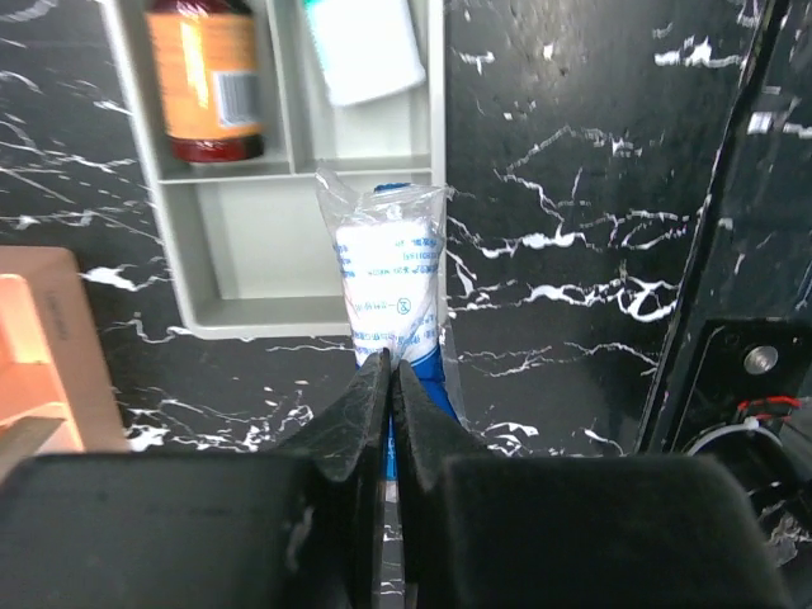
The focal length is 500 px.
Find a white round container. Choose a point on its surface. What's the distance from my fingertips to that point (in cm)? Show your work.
Where the fingertips would meet: at (390, 371), depth ≈ 14.9 cm
White round container: at (364, 41), depth ≈ 20.1 cm
Ahead = object depth - fingertip depth = 20.1 - 14.9 = 5.2 cm
Right of the fingertips ≈ -1.1 cm
Down from the fingertips ≈ -12.7 cm
Distance = sqrt(ahead^2 + right^2 + down^2) = sqrt(5.2^2 + (-1.1)^2 + (-12.7)^2) = 13.8 cm
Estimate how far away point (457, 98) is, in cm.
25.2
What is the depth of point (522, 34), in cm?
23.8
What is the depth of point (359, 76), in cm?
20.8
